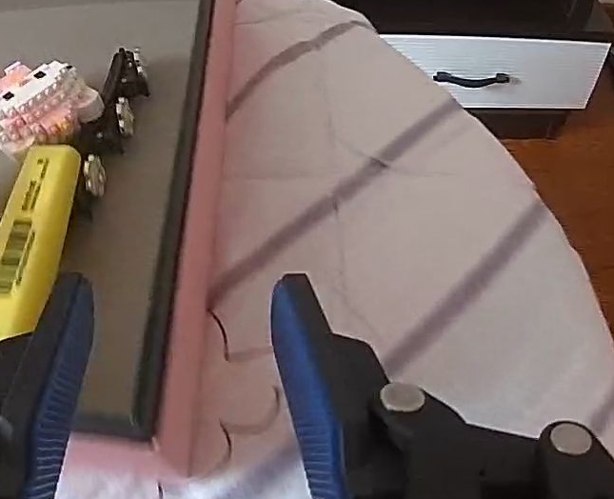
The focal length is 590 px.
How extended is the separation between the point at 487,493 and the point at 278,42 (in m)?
0.233

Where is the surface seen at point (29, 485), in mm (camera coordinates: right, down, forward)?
(-35, 33, 68)

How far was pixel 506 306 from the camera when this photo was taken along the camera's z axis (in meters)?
0.200

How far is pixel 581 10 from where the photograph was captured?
38.09 inches

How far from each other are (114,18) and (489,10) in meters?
0.880

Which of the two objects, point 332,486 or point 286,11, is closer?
point 332,486

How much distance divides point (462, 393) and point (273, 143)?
12.1 cm

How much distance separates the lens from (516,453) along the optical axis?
0.084 meters

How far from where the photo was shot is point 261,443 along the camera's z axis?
0.567 feet

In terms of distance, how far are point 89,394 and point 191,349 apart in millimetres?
40

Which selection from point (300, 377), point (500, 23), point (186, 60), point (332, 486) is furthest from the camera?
point (500, 23)

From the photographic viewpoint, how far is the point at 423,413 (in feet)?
0.278

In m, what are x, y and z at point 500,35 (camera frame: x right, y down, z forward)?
(0.361, -0.360, 0.966)

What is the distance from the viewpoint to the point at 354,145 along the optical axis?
0.233 m

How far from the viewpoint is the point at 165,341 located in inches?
5.31

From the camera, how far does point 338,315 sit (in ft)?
0.643

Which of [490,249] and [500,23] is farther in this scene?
[500,23]

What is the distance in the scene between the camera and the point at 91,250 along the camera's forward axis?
7.93 inches

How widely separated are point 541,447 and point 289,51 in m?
0.220

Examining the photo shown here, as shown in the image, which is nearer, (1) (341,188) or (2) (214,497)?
(2) (214,497)

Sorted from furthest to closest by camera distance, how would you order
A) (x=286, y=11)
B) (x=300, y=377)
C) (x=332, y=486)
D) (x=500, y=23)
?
(x=500, y=23)
(x=286, y=11)
(x=300, y=377)
(x=332, y=486)

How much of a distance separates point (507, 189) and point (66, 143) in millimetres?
175

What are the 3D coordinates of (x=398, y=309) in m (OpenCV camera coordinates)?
(0.031, 0.021, 0.198)
